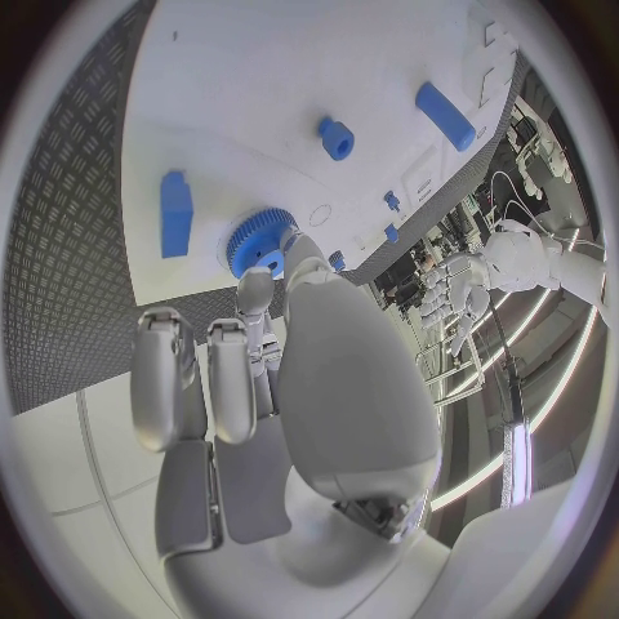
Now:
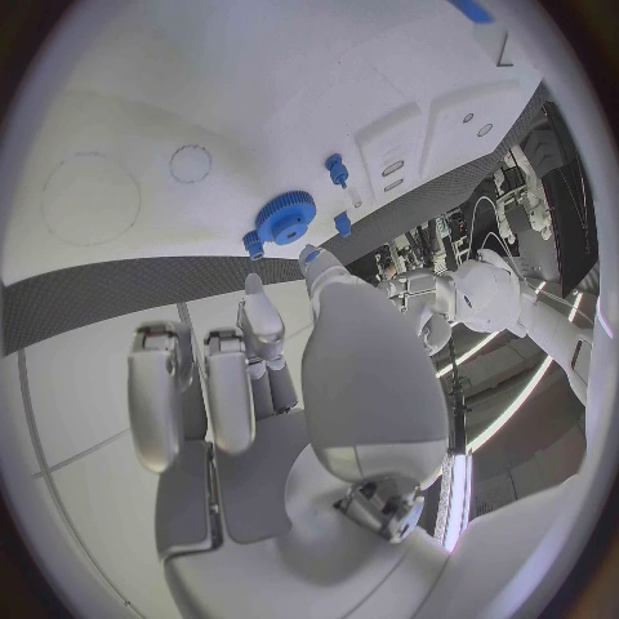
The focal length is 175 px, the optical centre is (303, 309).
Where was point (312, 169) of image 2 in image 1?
[372, 203]
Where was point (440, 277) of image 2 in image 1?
[473, 256]
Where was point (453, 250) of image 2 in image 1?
[486, 224]
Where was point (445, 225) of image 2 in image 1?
[473, 200]
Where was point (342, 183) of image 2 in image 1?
[396, 208]
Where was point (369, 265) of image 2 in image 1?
[408, 263]
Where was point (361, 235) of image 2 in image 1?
[404, 238]
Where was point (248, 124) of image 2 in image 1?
[351, 189]
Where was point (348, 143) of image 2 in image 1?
[397, 183]
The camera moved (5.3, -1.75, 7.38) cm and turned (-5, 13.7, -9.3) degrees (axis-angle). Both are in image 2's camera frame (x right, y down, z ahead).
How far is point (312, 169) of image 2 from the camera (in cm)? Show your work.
In image 1: (372, 203)
Lens distortion: too large to triangulate
Estimated depth ≈ 12.4 cm
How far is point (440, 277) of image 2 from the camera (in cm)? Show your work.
In image 1: (473, 256)
Lens distortion: too large to triangulate
Estimated depth ≈ 21.8 cm
